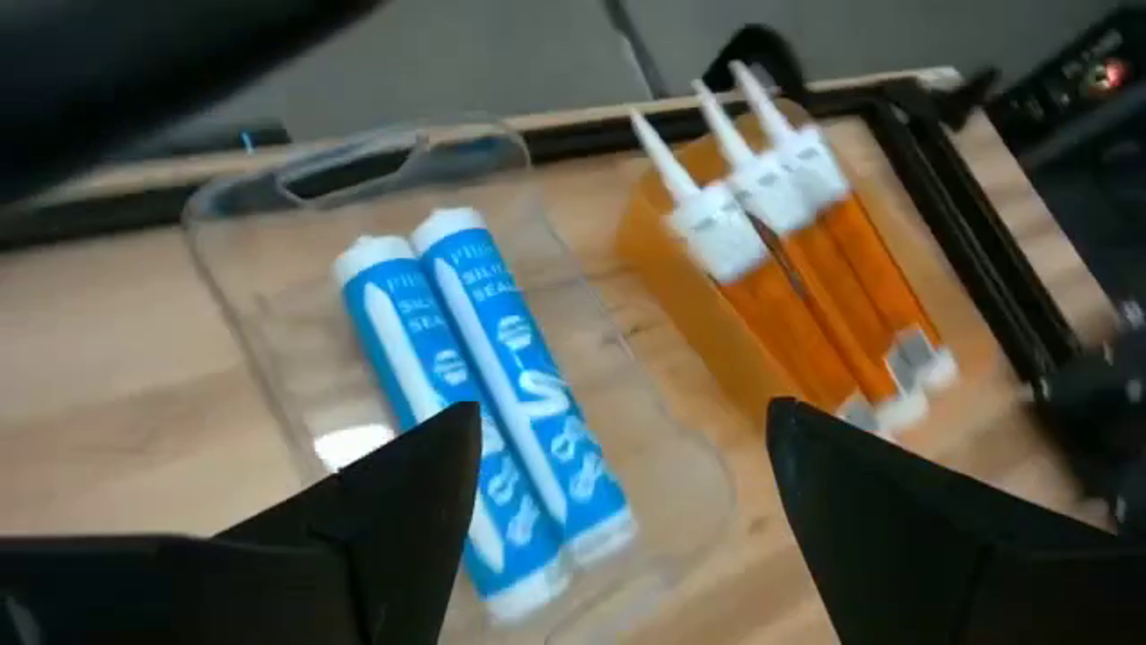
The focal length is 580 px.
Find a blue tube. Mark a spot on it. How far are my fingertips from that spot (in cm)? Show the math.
Where the fingertips would meet: pixel (631, 430), depth ≈ 11.0 cm
Blue tube: pixel (539, 411), depth ≈ 32.2 cm
Ahead = object depth − fingertip depth = 32.2 − 11.0 = 21.2 cm
Right of the fingertips ≈ -3.1 cm
Down from the fingertips ≈ 2.6 cm
Straight-line distance = √(ahead² + right² + down²) = √(21.2² + (-3.1)² + 2.6²) = 21.6 cm
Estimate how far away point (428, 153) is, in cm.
40.4
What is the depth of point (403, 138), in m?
0.40
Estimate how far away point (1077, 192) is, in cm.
173.7
